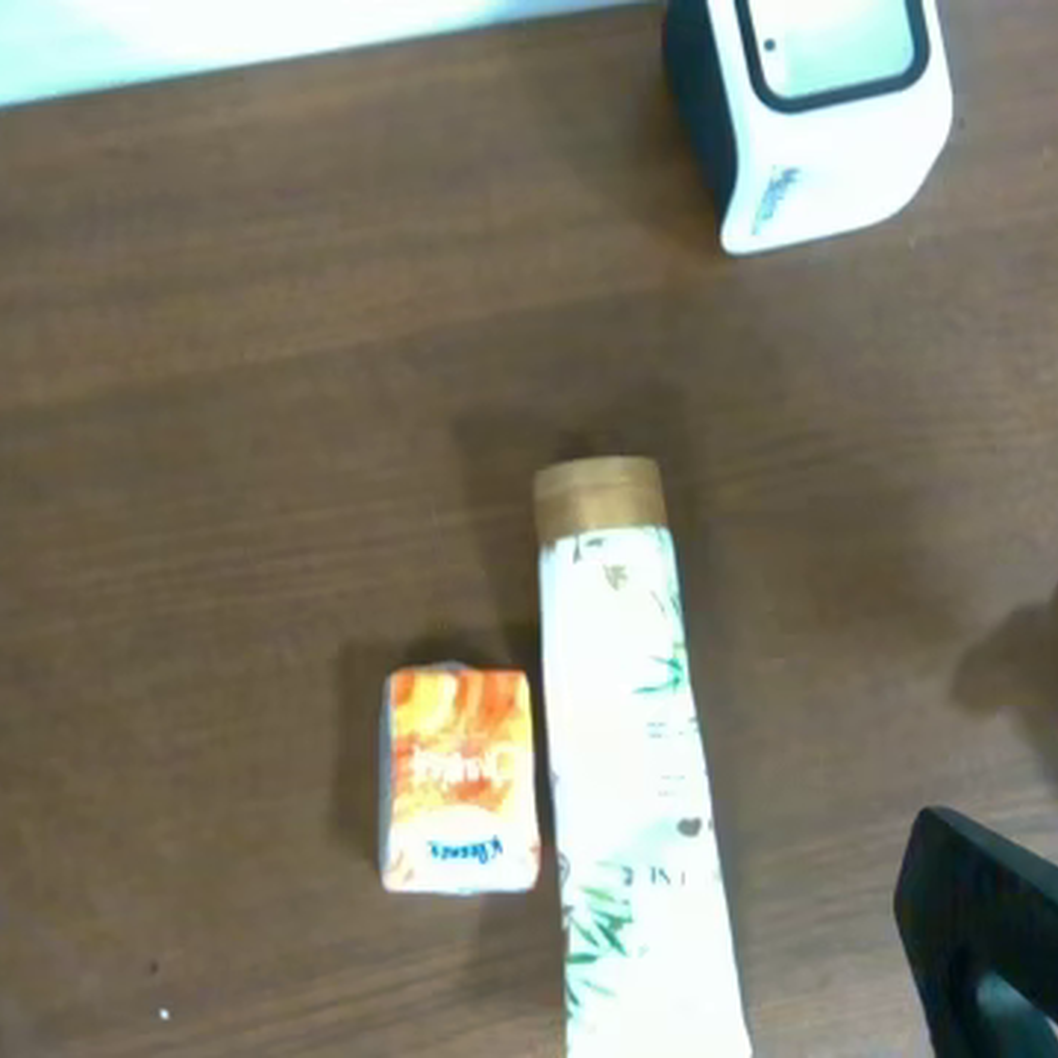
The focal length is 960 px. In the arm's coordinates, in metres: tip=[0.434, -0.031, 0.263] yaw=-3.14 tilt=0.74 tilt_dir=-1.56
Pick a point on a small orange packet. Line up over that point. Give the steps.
Small orange packet: at (462, 841)
Spot straight below the gripper: (432, 830)
Error right in the picture ≈ 0.011 m
Error up in the picture ≈ -0.003 m
Picture right, in the arm's axes = (cos(yaw), sin(yaw)) = (cos(-3.14), sin(-3.14)) = (-1.000, -0.002)
Picture up, in the arm's axes = (-sin(yaw), cos(yaw)) = (0.002, -1.000)
Move = error right · picture right + error up · picture up = 0.011 · (-1.000, -0.002) + (-0.003) · (0.002, -1.000) = (-0.011, 0.003) m
Target = tip + move = (0.434, -0.031) + (-0.011, 0.003) = (0.423, -0.028) m
Length of the move = √((-0.011)² + 0.003²) = 0.011 m
Lined up to begin with (within 0.02 m)? 0.011 < 0.02, so yes
